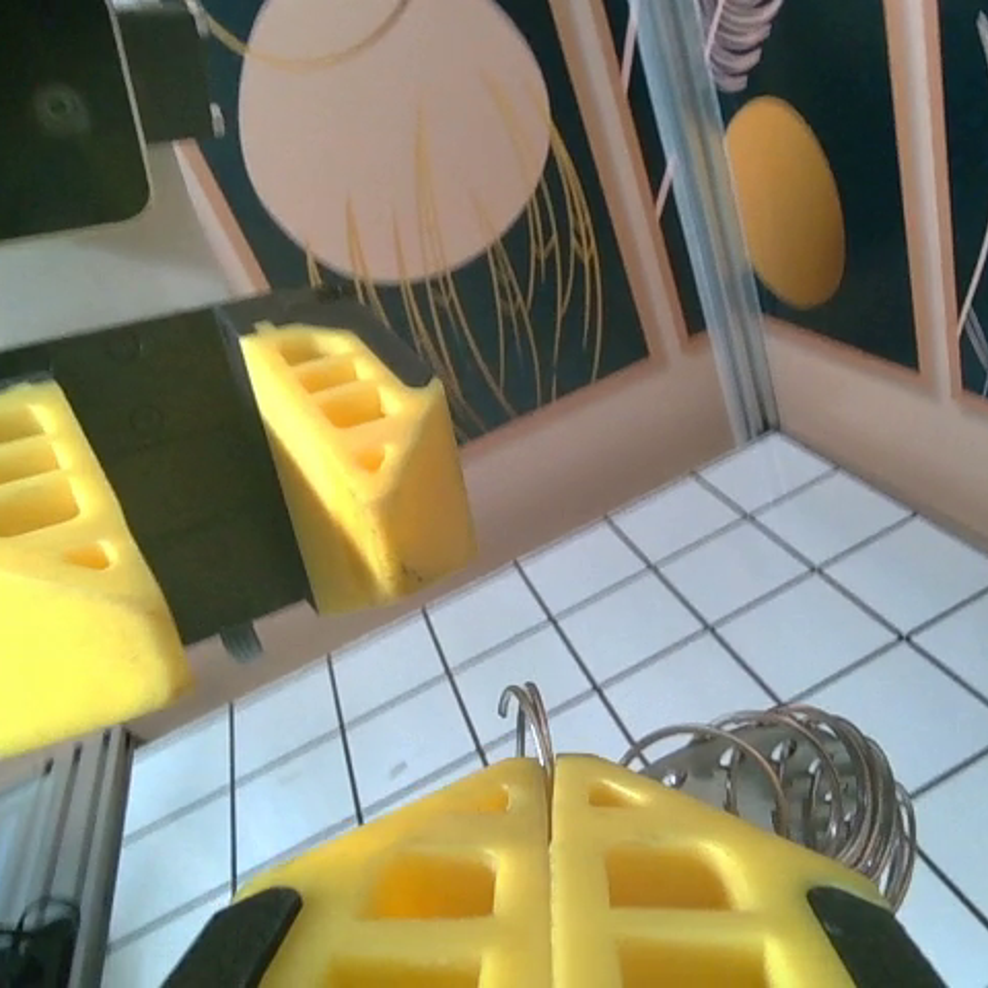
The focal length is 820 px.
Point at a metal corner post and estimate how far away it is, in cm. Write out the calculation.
Position in the image: (672, 46)
Opposite edges: (683, 222), (737, 210)
Size in the image = √((737 − 683)² + (222 − 210)²) = 55 px
True size ≈ 5.0 cm
Depth = focal length × true size / size in the image = 820 × 5.0 / 55 = 74.5 cm
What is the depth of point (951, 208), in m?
0.52
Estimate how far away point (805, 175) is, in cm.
63.9
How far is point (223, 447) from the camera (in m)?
0.17
